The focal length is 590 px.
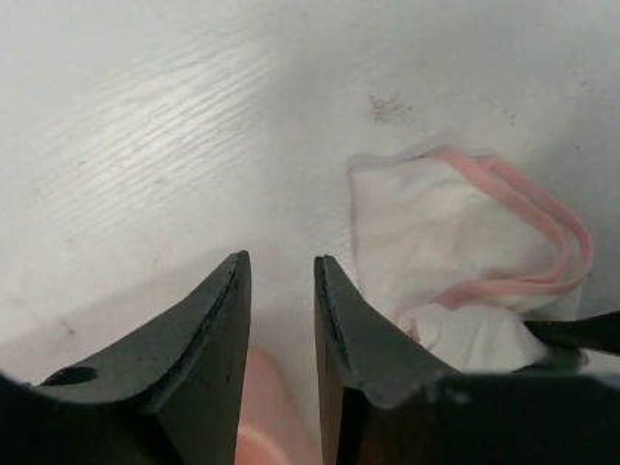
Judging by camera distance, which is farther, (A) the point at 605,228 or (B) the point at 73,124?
(A) the point at 605,228

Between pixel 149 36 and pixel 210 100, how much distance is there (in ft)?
0.130

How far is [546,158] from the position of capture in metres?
0.283

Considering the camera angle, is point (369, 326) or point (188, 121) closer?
point (369, 326)

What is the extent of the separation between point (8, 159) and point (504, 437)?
0.293m

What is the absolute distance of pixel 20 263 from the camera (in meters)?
0.291

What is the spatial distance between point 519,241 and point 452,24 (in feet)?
0.367

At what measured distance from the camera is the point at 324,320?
0.327 feet

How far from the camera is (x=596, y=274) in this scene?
30.1 centimetres

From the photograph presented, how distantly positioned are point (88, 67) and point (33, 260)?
0.329 feet

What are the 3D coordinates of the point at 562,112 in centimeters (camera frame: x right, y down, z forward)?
(12.1, -5.8, 27.7)

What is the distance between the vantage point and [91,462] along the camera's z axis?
4.9 centimetres

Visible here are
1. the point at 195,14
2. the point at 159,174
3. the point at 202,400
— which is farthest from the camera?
the point at 159,174

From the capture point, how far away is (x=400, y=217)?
11.40 inches

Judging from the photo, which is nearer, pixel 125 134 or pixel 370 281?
pixel 125 134

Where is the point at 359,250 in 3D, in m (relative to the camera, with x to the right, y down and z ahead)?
(0.024, 0.009, 0.294)

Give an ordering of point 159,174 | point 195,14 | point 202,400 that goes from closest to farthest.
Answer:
point 202,400, point 195,14, point 159,174

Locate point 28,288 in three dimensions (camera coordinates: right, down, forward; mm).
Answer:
(-142, 28, 295)

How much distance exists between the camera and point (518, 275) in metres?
0.299

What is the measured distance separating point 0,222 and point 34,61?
8.1cm

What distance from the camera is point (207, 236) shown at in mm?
290

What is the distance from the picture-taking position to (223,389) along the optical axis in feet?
0.323

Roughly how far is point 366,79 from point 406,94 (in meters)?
0.020
